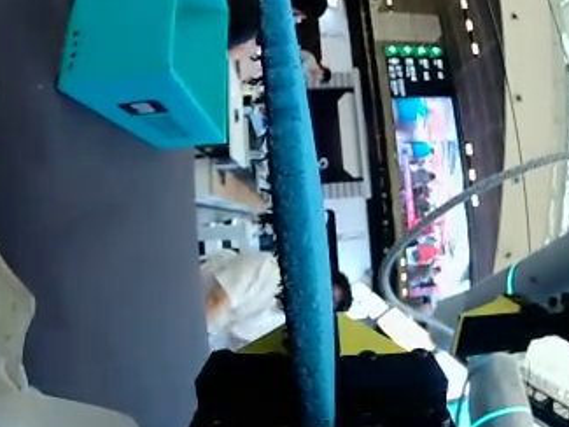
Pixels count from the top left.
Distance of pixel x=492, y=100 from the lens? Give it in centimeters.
Its depth is about 513.9 cm.
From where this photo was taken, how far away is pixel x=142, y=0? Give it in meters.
0.330 m or so.
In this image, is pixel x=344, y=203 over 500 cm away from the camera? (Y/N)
Y
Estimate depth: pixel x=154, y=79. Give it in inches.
It's 13.8 in away.
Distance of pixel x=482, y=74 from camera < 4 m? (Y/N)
N
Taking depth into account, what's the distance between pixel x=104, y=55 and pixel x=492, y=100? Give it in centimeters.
About 620.7 cm apart.
